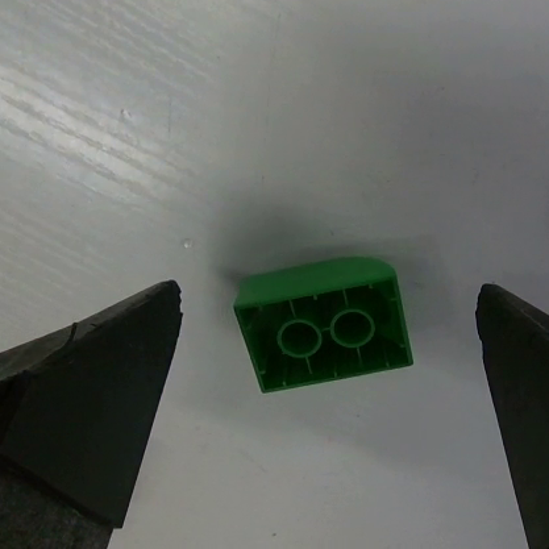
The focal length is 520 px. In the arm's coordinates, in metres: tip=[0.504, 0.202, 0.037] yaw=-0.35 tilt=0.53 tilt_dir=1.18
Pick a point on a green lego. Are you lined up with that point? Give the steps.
Green lego: at (324, 341)
Spot straight below the gripper: (326, 292)
Gap right in the image ≈ 0.000 m
Gap up in the image ≈ -0.019 m
Image right, in the arm's axes = (cos(yaw), sin(yaw)) = (cos(-0.35), sin(-0.35)) = (0.939, -0.343)
Image up, in the arm's axes = (-sin(yaw), cos(yaw)) = (0.343, 0.939)
Move = gap right × image right + gap up × image up = 0.000 × (0.939, -0.343) + (-0.019) × (0.343, 0.939) = (-0.007, -0.018) m
Target = tip + move = (0.504, 0.202) + (-0.007, -0.018) = (0.497, 0.184) m
Distance to move = √((-0.007)² + (-0.018)²) = 0.019 m
Lined up (within 0.02 m)? 0.019 < 0.02, so yes
